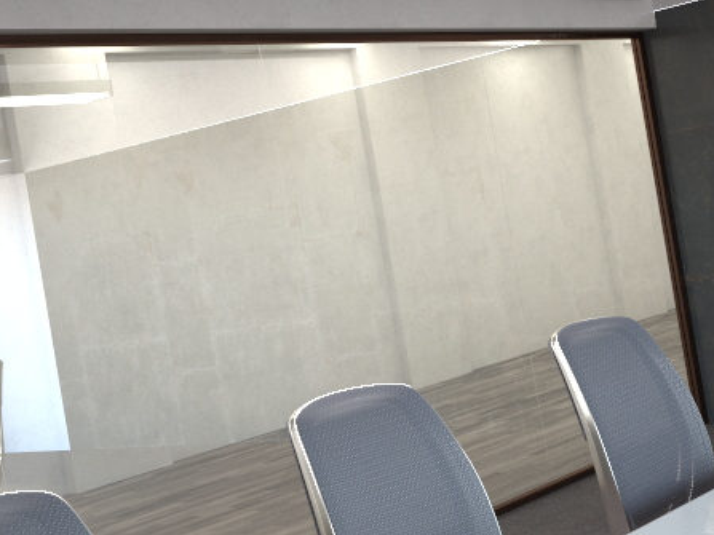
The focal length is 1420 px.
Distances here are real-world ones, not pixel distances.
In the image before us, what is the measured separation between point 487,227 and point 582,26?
1428 millimetres

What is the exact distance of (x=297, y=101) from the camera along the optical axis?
252 inches

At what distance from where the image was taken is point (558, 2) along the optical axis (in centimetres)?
772

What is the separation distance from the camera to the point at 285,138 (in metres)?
6.32

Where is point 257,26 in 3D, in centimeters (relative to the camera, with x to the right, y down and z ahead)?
(-42, -103, 610)

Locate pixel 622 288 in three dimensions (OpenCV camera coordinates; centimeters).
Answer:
(153, 12, 810)

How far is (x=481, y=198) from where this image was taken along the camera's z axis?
7260mm

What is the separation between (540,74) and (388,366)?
2075 mm

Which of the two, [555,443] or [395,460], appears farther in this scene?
[555,443]

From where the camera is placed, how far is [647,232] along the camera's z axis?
8.36 meters

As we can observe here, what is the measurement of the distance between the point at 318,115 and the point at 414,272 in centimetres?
92

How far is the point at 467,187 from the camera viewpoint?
7186 mm

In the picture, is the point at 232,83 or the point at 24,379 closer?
the point at 24,379

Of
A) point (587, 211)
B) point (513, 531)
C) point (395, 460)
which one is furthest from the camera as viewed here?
point (587, 211)

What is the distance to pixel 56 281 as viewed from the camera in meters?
5.42

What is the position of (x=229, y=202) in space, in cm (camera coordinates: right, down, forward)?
(-53, -28, 605)

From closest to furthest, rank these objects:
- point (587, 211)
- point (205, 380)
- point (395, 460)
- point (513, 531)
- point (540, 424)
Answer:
point (395, 460) → point (205, 380) → point (513, 531) → point (540, 424) → point (587, 211)

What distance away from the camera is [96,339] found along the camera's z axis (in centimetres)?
552

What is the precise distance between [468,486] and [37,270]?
2.64 m

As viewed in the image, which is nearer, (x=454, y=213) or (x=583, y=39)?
(x=454, y=213)

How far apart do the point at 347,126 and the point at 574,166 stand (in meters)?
1.80

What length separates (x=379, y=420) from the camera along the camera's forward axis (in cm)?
312

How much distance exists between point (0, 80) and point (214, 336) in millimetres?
1348
